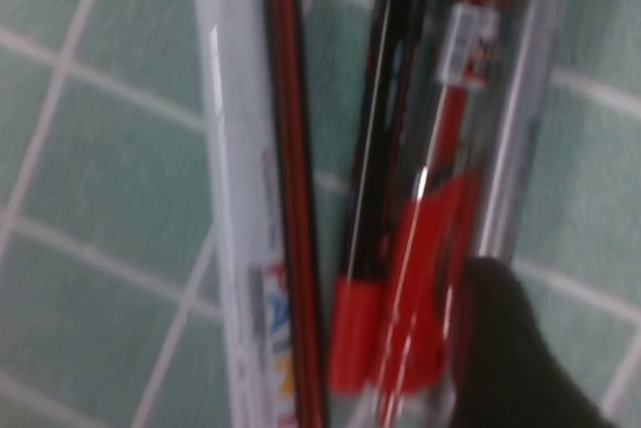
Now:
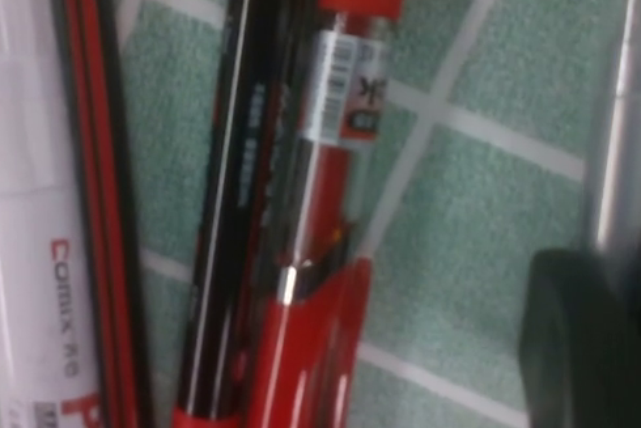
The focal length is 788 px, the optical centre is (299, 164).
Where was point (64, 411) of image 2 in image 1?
[267, 273]
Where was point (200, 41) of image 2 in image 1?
[355, 17]
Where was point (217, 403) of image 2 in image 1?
[368, 271]
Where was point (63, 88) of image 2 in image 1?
[267, 49]
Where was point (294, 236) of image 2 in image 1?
[427, 150]
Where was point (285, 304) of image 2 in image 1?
[418, 199]
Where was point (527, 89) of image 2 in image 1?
[593, 45]
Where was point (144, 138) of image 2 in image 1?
[316, 86]
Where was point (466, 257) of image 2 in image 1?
[549, 169]
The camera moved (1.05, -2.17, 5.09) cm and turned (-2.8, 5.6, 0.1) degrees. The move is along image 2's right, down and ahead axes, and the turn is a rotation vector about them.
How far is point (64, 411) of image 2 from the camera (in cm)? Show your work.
Same point in image 1: (267, 273)
Lens distortion: small
Corrected for the turn = (267, 273) rotated by (2.8, -5.6, -0.1) degrees = (190, 235)
Disparity in y = 235 - 411 = -176 px
Pixels from centre = 235 - 164 = 71 px
Depth = (focal length * move down - pixels from centre * move ahead) / disparity = (788 * (-2.17) - 71 * 5.09) / (-176) = (-1709.96 - 361.39) / (-176) = -2071.35 / (-176) = 11.8 cm
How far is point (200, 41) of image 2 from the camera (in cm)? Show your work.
Same point in image 1: (355, 17)
Lens distortion: small
Corrected for the turn = (355, 17) rotated by (2.8, -5.6, -0.1) degrees = (278, -23)
Disparity in x = 278 - 200 = 78 px
Pixels from centre = 278 - 299 = -21 px
Depth = (focal length * move right - pixels from centre * move ahead) / disparity = (788 * 1.05 - (-21) * 5.09) / 78 = (827.4 - (-106.89)) / 78 = 934.29 / 78 = 12.0 cm
